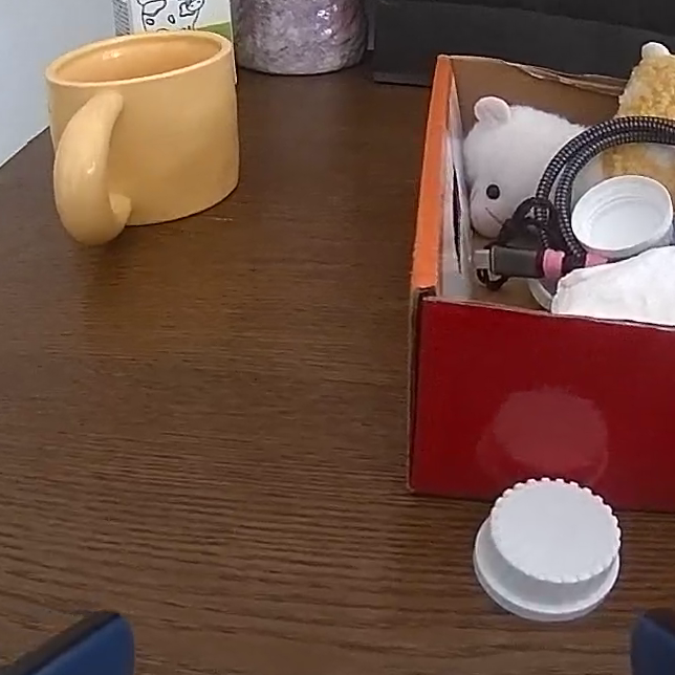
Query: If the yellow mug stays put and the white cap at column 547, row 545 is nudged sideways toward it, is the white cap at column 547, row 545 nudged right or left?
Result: Left
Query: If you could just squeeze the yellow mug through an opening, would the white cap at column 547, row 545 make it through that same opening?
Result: Yes
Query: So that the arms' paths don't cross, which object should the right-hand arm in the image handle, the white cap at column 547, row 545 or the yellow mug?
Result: The white cap
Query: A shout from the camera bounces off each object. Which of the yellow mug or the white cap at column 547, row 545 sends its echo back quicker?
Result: The white cap
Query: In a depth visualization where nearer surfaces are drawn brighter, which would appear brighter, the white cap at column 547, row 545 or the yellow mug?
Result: The white cap
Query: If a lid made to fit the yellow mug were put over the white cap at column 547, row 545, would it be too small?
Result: No
